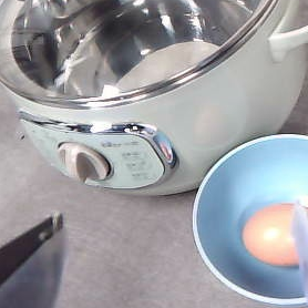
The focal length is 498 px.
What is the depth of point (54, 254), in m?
0.118
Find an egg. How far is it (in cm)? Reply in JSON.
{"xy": [269, 234], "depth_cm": 33.8}
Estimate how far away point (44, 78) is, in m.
0.413
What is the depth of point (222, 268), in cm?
32.9
